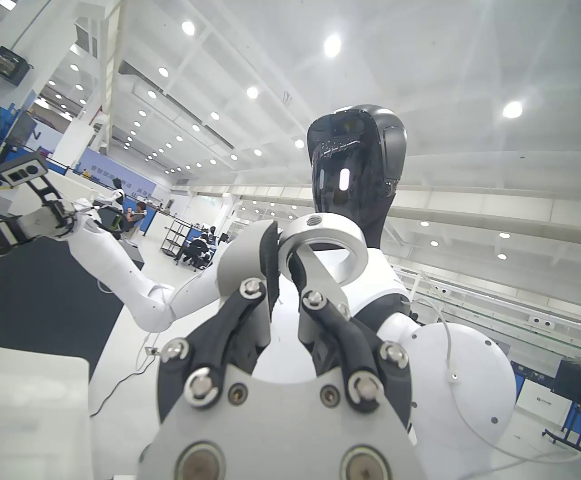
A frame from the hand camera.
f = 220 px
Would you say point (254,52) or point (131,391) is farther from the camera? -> point (254,52)
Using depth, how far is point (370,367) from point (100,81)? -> 9.13m
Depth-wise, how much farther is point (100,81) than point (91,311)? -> 4.77m
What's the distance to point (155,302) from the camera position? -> 0.57m
